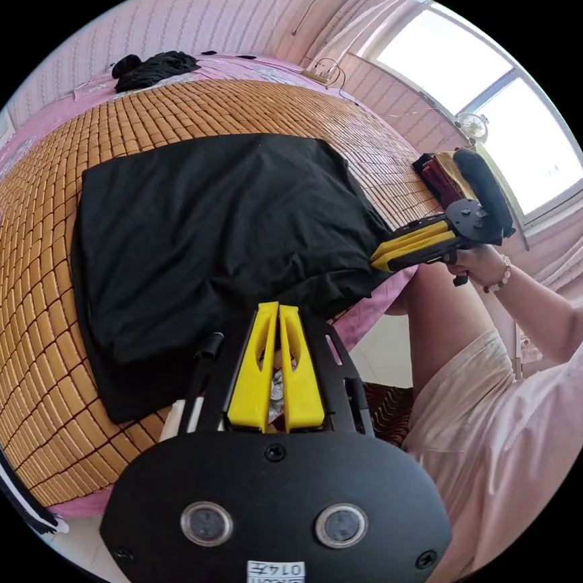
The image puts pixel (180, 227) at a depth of 19.2 centimeters.
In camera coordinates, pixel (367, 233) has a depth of 30.4 centimeters.
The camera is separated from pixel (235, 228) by 22.0 centimeters.
